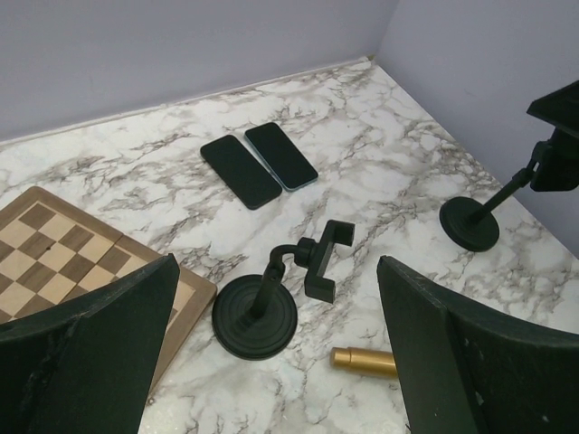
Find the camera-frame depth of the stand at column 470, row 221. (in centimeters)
~63.2 centimeters.

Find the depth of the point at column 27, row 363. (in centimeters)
~6.6 centimeters.

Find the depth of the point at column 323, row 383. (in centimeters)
~44.4 centimeters.

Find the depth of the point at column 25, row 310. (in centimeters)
~39.0 centimeters.

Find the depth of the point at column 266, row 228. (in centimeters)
~54.8 centimeters.

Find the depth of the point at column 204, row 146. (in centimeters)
~59.7 centimeters.

